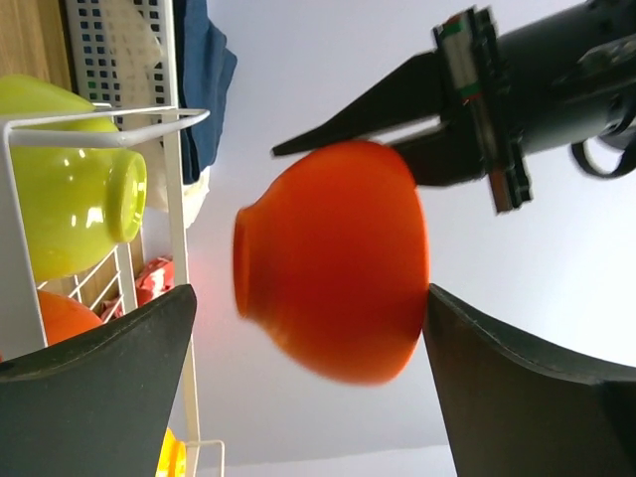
<question>I'd like the distance from the camera to pixel (249, 231).</question>
<answer>Somewhere near 14.9 cm.</answer>
<question>I'd like the distance from the camera to pixel (451, 28).</question>
<answer>Somewhere near 14.7 cm.</answer>
<question>I'd like the distance from the camera to pixel (191, 162).</question>
<answer>Somewhere near 39.0 cm.</answer>
<question>I'd like the distance from the camera to pixel (230, 21).</question>
<answer>Somewhere near 57.6 cm.</answer>
<question>I'd like the distance from the camera to pixel (294, 457).</question>
<answer>Somewhere near 88.4 cm.</answer>
<question>I'd like the distance from the camera to pixel (188, 92).</question>
<answer>Somewhere near 42.4 cm.</answer>
<question>Distance of pixel (109, 366) from the lens?</question>
<answer>About 8.9 cm.</answer>
